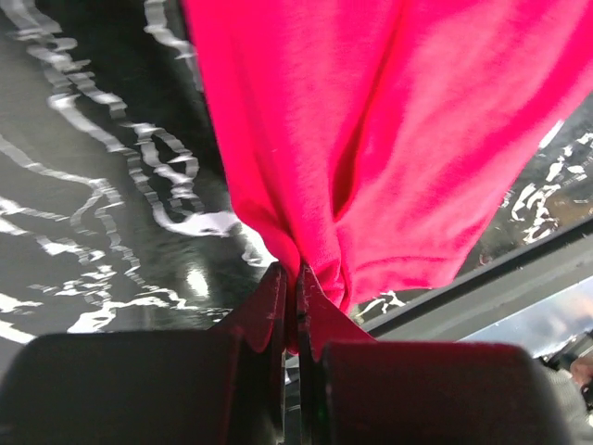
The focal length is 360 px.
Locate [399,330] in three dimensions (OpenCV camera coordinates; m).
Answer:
(0.091, 0.093, 0.321)

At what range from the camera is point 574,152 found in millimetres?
205

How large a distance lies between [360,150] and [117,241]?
102mm

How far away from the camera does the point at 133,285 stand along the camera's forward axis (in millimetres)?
160

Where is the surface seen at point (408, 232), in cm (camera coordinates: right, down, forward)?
(6.0, 0.3, 19.6)

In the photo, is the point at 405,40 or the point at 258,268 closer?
the point at 405,40

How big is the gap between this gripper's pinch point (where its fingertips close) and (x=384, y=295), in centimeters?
13.0

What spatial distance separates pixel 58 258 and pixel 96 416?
0.128 m

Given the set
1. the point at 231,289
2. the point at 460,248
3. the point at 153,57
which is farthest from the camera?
the point at 460,248

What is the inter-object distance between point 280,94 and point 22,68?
6.8 cm

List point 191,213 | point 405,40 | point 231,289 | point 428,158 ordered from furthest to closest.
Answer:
point 231,289
point 428,158
point 191,213
point 405,40

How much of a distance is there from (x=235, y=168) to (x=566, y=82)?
14.7cm

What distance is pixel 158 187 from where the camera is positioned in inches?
5.00

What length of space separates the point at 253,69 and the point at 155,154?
42 millimetres

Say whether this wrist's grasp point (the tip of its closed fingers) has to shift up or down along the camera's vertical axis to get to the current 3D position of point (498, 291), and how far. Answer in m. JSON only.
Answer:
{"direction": "down", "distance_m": 0.042}

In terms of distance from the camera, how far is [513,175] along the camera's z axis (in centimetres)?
19.2

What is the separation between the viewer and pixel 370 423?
29 millimetres

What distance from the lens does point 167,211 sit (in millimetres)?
136

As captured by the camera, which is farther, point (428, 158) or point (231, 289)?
point (231, 289)

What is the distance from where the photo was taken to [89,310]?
0.162m

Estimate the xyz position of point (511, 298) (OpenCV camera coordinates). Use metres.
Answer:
(0.216, 0.073, 0.361)

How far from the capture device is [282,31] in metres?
0.102

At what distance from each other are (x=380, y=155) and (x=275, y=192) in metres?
0.048

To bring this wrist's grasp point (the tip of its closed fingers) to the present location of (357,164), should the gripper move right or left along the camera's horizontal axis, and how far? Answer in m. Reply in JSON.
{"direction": "right", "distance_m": 0.027}

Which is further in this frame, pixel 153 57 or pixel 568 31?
pixel 568 31

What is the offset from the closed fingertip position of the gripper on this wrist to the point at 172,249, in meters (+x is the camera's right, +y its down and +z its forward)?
(-0.051, -0.009, 0.003)

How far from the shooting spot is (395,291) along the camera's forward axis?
0.852 feet
